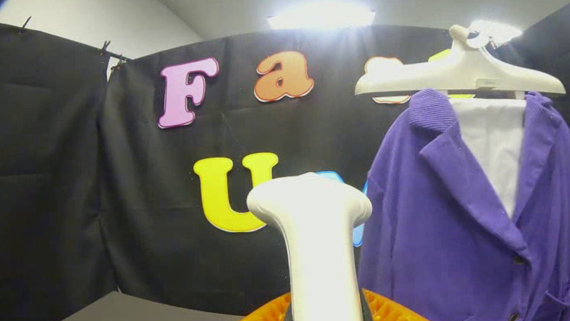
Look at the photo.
Question: The purple jacket at [454, 240] — depth? Use centimeters.
Answer: about 28.7 cm

Question: Tell me whether the garment steamer at [323, 314] is closer to the camera than pixel [424, 266]. Yes or no?
Answer: yes

Question: Pixel [349, 28] — depth? Use centimeters.
Answer: about 100.9 cm

Question: Next: pixel [390, 47] or pixel [487, 70], which is closer to the camera?
Answer: pixel [487, 70]

Question: Who's farther from the camera here, pixel [437, 8] or pixel [432, 73]?
Answer: pixel [437, 8]

Question: Tell me how far into the scene pixel [202, 35] sits, measured from the camera. Use centimeters.
Answer: about 278.9 cm

